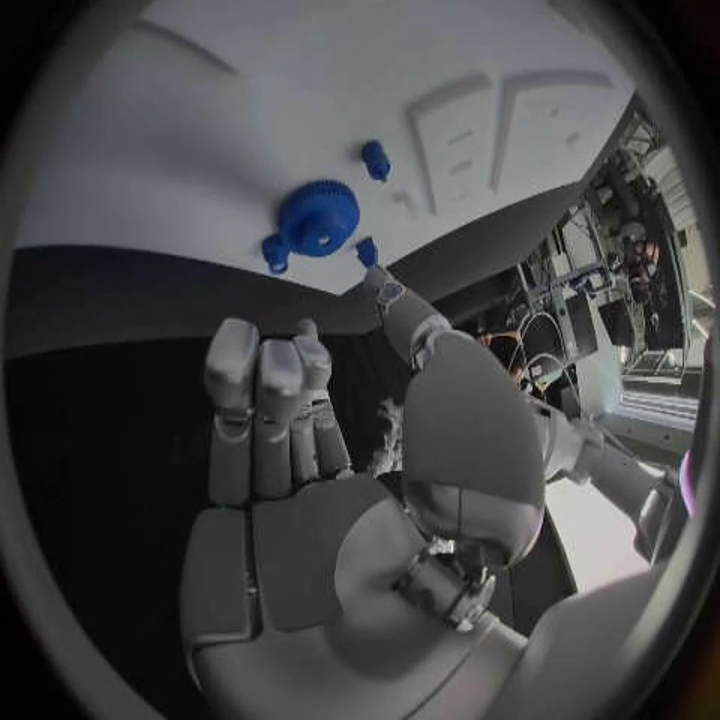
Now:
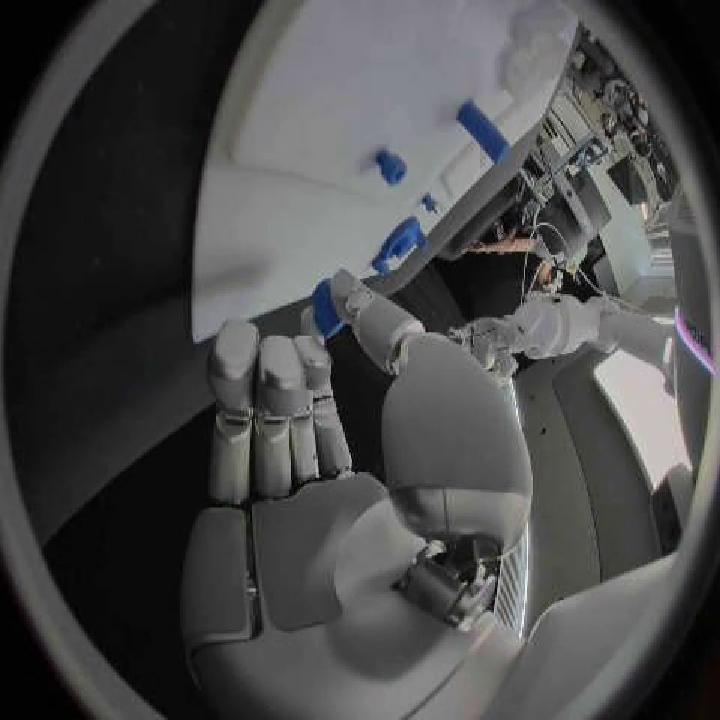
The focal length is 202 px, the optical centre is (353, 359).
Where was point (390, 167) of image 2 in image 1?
moved
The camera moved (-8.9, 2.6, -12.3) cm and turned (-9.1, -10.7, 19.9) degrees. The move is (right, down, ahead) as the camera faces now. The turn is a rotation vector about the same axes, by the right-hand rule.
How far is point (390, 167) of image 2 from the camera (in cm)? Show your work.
In image 1: it moved, so can't triangulate
Depth ~ 8.5 cm
